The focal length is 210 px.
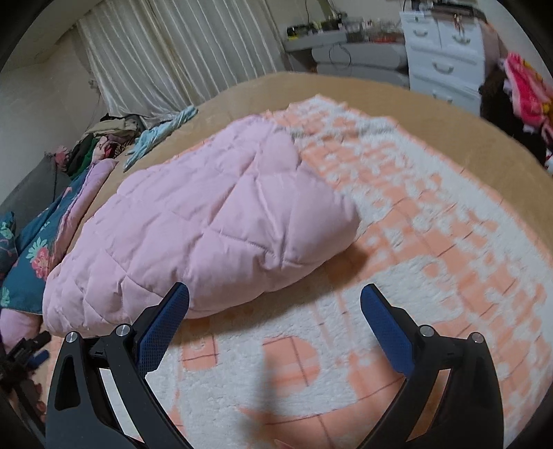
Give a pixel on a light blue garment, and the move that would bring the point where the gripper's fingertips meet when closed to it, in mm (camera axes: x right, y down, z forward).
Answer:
(162, 133), offset (-576, -514, 765)

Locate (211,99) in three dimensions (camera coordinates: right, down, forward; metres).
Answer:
(-0.446, -0.893, 1.249)

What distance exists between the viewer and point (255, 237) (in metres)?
0.148

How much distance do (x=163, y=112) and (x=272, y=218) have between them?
270.7cm

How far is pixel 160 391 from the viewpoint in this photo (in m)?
0.129

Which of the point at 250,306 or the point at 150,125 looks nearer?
the point at 250,306

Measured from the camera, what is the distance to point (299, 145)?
1.143ft

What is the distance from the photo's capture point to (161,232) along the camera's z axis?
166 millimetres

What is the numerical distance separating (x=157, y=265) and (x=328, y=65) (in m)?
2.067

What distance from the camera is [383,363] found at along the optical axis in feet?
0.347

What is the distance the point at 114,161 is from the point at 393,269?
170.4 cm

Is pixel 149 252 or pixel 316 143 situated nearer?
pixel 149 252

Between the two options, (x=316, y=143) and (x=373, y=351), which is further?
(x=316, y=143)

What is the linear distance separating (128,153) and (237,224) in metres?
1.501

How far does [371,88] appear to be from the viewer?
0.486 m

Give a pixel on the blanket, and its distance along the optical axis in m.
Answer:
[431, 241], 0.166 m

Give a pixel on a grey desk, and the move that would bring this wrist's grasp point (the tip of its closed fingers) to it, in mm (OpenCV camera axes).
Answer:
[345,51], offset (553, -1410, 1041)

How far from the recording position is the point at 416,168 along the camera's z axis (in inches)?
9.28

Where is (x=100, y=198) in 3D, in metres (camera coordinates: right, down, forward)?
(-0.864, -0.138, 0.774)

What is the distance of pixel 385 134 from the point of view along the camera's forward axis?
0.999 ft

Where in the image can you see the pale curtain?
(166, 51)
